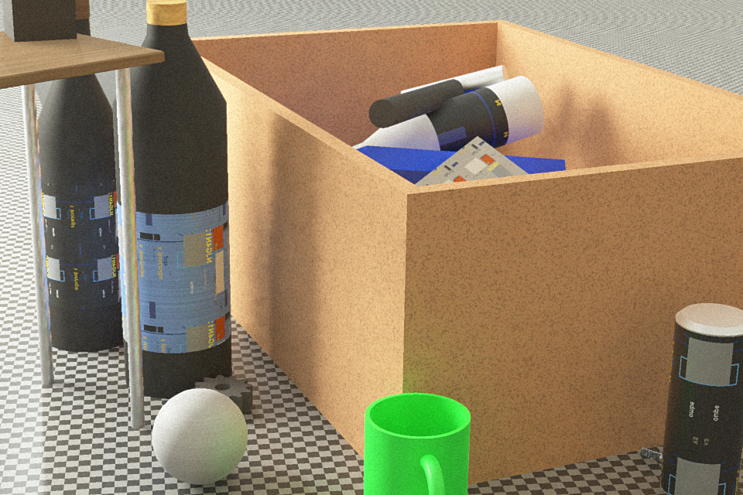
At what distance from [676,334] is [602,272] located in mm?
71

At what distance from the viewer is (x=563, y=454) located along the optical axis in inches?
39.00

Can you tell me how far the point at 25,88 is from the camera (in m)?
1.04

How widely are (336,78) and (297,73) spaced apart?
0.04 meters

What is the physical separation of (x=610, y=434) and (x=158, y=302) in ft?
1.19

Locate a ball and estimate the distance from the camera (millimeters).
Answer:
[200,436], 924 millimeters

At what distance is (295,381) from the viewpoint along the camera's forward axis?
1.12 meters

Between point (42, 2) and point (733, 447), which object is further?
point (42, 2)

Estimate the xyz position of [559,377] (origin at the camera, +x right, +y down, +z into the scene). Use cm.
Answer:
(13.3, 9.3, 96.8)

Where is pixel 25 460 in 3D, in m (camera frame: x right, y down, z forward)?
(-0.252, 0.155, 0.989)

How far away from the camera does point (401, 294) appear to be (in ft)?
2.96

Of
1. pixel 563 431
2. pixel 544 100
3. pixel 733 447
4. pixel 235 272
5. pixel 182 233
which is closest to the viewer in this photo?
pixel 733 447

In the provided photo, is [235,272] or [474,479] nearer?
[474,479]

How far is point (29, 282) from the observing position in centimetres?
134.3

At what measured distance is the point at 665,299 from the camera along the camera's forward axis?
3.234 feet

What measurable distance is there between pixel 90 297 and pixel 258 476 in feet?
0.91

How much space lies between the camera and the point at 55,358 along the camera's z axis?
45.92 inches

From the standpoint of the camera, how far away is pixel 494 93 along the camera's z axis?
1.32 meters

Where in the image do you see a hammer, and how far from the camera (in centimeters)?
[430,97], 126.6 centimeters
